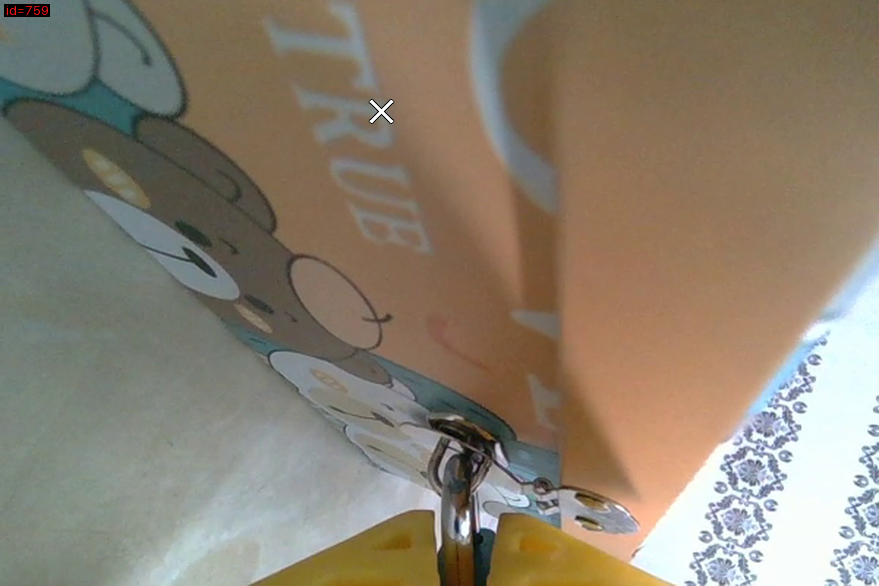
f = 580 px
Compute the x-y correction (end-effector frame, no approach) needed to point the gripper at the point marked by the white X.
6 millimeters to the left, 68 millimeters up

